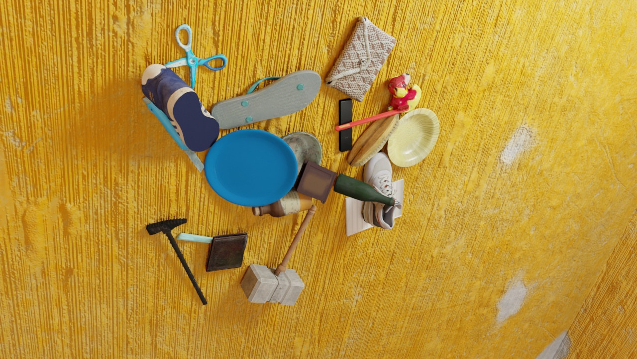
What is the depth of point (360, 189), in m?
1.25
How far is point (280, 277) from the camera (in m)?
1.26
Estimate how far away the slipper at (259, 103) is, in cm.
107.2
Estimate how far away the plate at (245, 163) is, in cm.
111.7
